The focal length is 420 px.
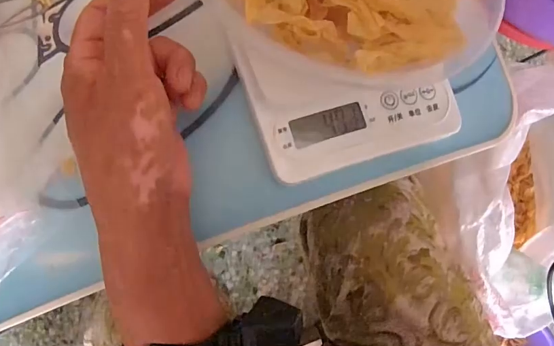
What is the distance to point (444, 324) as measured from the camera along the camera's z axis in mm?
334

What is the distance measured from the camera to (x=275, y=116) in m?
0.252

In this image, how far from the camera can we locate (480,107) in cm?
29.2

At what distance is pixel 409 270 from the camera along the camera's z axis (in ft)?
1.110

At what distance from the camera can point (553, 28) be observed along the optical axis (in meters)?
0.326

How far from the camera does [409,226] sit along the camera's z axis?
0.342 metres

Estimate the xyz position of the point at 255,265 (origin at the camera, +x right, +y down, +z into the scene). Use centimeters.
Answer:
(-4.1, 17.4, 78.1)

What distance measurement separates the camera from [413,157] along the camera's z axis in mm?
278

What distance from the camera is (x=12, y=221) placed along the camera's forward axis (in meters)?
0.237

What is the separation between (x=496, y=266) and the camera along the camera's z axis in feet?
1.336
